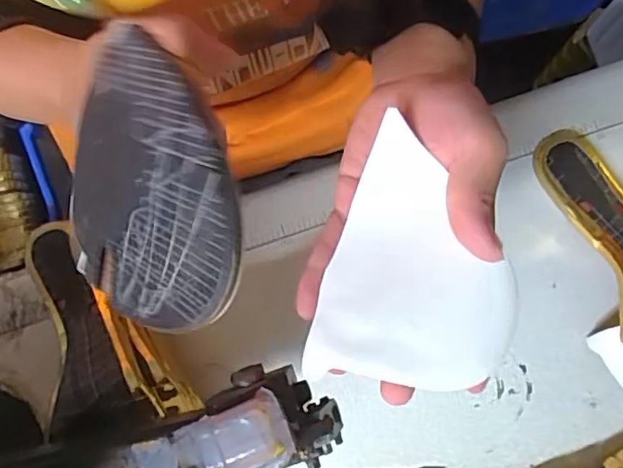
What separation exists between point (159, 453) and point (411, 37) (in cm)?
27.1

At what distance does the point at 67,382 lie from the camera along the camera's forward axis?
15.35 inches

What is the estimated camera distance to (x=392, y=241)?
287mm

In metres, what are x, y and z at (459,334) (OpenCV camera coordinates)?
(0.072, 0.049, 0.271)

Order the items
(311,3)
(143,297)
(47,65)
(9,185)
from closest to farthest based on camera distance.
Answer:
1. (143,297)
2. (47,65)
3. (311,3)
4. (9,185)

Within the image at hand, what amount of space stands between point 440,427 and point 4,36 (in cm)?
41.8

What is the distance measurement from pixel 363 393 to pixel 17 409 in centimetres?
29.2

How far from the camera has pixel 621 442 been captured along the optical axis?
1.477 feet

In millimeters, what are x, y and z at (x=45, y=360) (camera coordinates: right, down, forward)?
(-227, 107, 487)

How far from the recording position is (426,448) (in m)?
0.46

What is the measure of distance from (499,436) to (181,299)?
0.39 meters

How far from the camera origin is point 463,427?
1.501 feet

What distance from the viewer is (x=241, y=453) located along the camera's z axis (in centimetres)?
29.0

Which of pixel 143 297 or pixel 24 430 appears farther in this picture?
pixel 24 430

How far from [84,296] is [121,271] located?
28.0cm

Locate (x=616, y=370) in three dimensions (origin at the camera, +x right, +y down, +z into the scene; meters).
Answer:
(0.245, 0.109, 0.441)

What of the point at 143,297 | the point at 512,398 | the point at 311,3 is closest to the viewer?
the point at 143,297

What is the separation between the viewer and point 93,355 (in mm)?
394

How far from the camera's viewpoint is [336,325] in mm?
274

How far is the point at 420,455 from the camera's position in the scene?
456 mm

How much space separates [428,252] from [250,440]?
133 millimetres

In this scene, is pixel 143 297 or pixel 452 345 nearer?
pixel 143 297

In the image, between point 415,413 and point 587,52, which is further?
point 587,52
